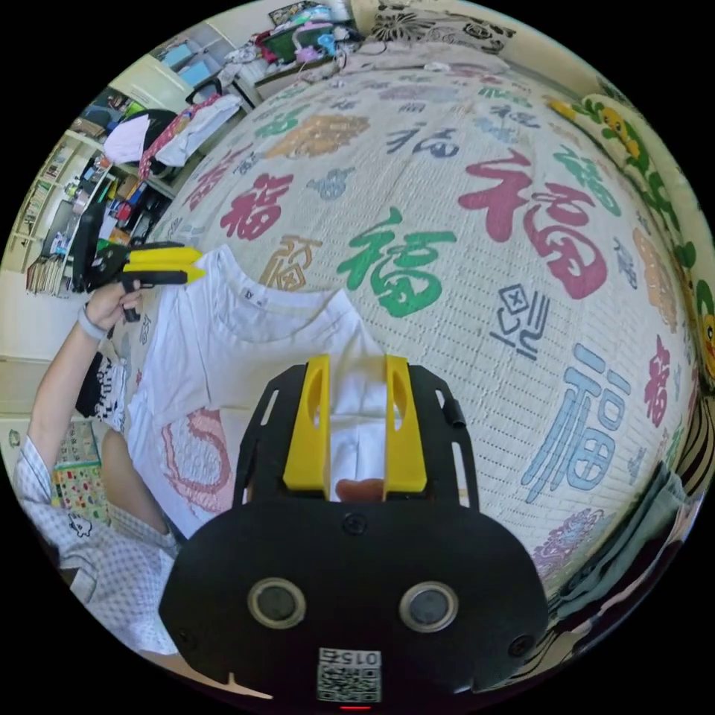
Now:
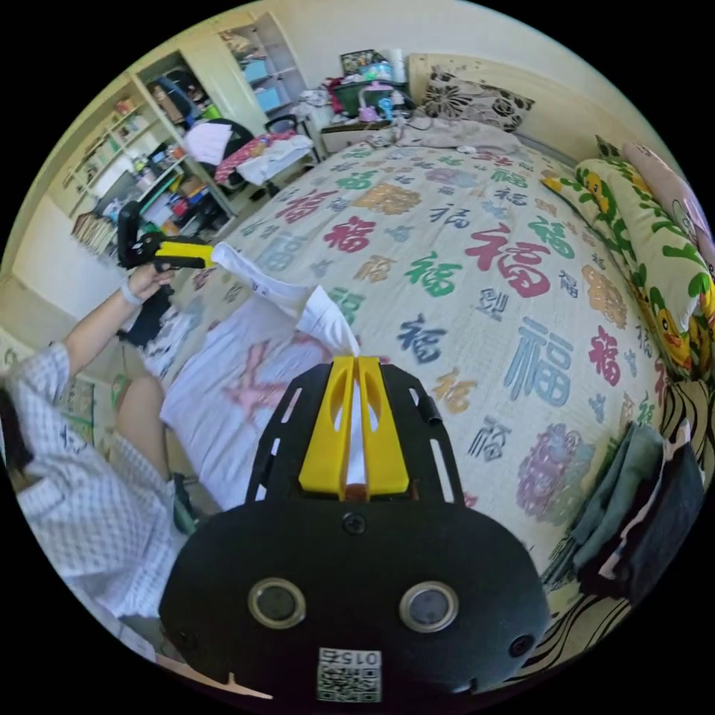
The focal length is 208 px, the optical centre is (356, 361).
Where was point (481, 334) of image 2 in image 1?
[495, 396]
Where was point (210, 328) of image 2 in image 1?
[138, 378]
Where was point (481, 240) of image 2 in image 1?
[485, 179]
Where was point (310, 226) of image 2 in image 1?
[211, 208]
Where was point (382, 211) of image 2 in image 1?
[305, 153]
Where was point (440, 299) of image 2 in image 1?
[412, 320]
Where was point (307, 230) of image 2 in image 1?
[207, 215]
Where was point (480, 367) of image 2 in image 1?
[483, 464]
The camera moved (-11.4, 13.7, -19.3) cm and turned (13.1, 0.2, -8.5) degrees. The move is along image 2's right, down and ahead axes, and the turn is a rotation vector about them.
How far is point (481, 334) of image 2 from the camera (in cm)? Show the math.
Match in image 1: (495, 396)
Lens distortion: too large to triangulate
Estimated depth ≈ 34.5 cm
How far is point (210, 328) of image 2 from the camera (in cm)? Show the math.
Match in image 1: (138, 378)
Lens distortion: too large to triangulate
Estimated depth ≈ 51.9 cm
